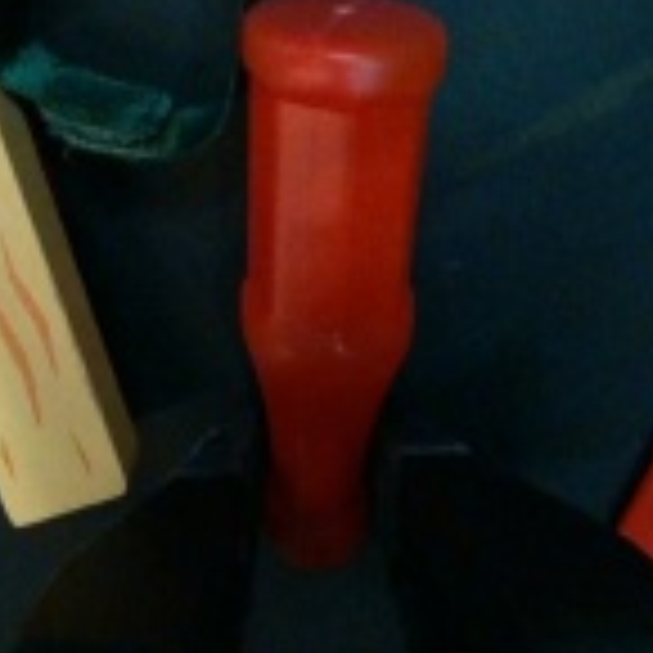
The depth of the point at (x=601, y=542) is 8.6 cm.
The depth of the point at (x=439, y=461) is 11.2 cm.
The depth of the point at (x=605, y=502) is 15.4 cm.
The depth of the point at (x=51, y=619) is 7.5 cm.
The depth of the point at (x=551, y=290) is 14.1 cm.
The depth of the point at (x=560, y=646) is 7.3 cm.
